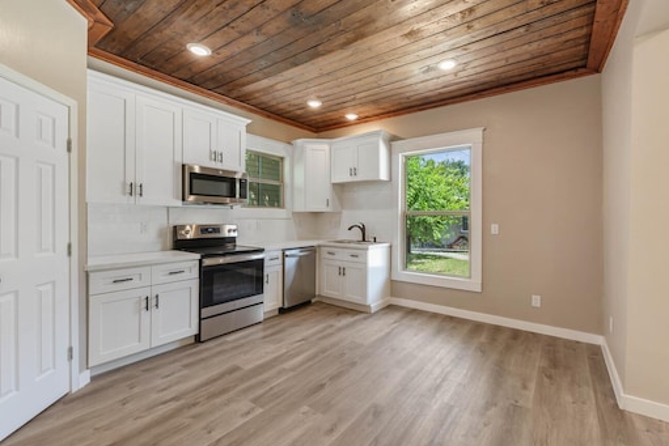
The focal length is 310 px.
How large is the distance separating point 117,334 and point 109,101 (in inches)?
77.4

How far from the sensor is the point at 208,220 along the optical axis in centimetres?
383

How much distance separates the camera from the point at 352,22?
2291mm

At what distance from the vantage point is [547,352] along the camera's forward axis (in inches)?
108

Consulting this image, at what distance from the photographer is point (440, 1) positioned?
2004 millimetres

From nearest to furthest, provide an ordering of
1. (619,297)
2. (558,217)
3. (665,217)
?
1. (665,217)
2. (619,297)
3. (558,217)

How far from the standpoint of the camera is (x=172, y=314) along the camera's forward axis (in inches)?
117

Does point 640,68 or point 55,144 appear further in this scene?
point 55,144

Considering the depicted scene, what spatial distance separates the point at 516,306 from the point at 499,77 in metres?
2.48

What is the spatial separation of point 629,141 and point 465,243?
211 cm

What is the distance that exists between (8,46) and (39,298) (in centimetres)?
149

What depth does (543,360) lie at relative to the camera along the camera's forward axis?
2.61 meters

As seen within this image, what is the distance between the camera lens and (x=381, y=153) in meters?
4.18

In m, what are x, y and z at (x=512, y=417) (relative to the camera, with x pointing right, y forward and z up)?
(1.12, 1.90, -1.21)

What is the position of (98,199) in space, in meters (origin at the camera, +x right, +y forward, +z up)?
(-1.99, 2.83, 0.21)

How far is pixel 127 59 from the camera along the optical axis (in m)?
3.07

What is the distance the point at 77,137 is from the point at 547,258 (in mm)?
4247

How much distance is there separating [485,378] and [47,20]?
12.9ft

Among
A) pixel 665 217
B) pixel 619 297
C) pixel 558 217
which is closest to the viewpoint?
pixel 665 217

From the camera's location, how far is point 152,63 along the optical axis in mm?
3148

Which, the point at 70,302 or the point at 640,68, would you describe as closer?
the point at 640,68

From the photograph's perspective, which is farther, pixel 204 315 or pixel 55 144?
pixel 204 315

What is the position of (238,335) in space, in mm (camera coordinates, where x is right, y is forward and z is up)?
(-963, 3343, -1158)
